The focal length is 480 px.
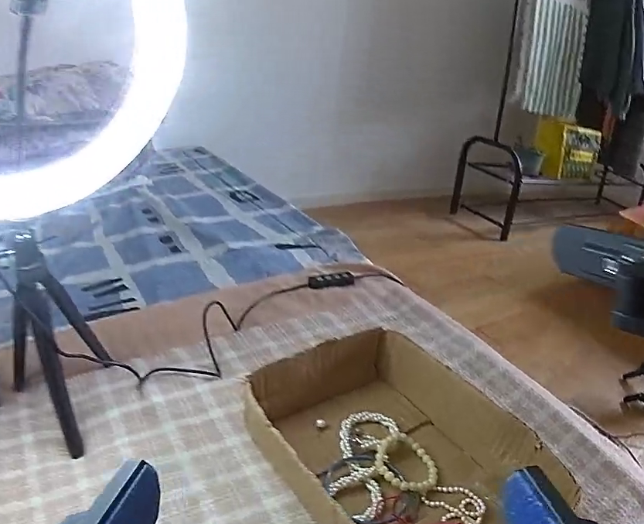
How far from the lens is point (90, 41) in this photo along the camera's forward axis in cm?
30.3

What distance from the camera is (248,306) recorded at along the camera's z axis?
61.2 centimetres

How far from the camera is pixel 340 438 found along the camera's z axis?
1.328ft

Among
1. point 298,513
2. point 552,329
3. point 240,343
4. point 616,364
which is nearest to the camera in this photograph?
point 298,513

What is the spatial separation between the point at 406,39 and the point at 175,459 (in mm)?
1912

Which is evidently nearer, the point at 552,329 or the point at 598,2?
the point at 552,329

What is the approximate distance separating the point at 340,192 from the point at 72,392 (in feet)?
5.495

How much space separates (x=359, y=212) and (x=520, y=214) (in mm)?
821

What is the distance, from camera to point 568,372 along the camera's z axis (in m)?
1.072

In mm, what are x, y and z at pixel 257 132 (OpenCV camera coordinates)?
(-236, -485, 1725)

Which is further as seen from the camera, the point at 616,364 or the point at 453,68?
the point at 453,68

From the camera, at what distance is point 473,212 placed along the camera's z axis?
6.548ft

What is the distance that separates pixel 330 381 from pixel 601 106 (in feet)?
7.748

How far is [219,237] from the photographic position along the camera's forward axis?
852mm

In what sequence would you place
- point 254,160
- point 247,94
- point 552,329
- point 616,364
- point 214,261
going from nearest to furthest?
1. point 214,261
2. point 616,364
3. point 552,329
4. point 247,94
5. point 254,160

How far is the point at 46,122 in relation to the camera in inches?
12.36

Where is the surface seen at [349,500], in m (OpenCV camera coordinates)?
(0.022, 0.187, 0.344)

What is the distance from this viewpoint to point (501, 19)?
2035 millimetres

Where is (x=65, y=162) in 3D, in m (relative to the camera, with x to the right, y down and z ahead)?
(-0.199, -0.085, 0.332)

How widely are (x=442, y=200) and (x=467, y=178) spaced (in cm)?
18.8

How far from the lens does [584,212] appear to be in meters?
2.432

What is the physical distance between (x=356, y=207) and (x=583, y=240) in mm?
1894
